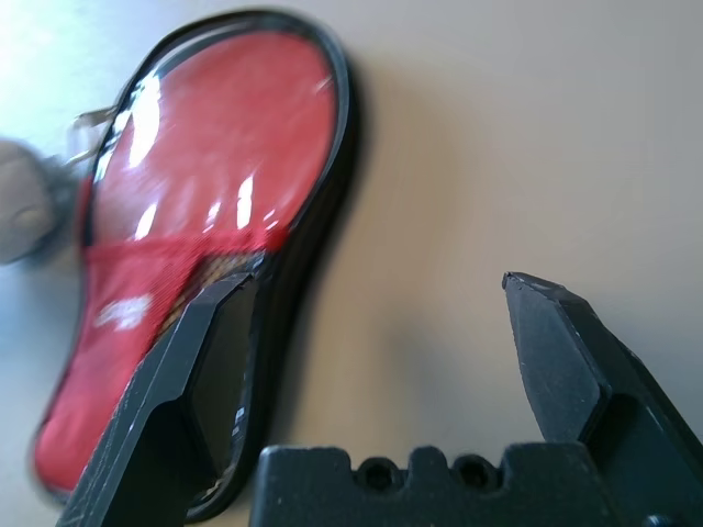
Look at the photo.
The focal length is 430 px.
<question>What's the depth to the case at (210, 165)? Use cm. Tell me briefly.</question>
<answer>About 24.0 cm from the camera.</answer>
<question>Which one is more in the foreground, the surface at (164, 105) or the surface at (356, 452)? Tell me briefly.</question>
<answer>The surface at (356, 452) sits closer.</answer>
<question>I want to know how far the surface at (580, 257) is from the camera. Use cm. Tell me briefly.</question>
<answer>It's about 17.4 cm away.</answer>
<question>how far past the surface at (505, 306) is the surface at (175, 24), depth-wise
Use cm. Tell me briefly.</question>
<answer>Depth difference is 19.2 cm.</answer>
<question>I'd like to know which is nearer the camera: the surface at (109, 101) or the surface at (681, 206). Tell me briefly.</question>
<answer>The surface at (681, 206), I think.</answer>
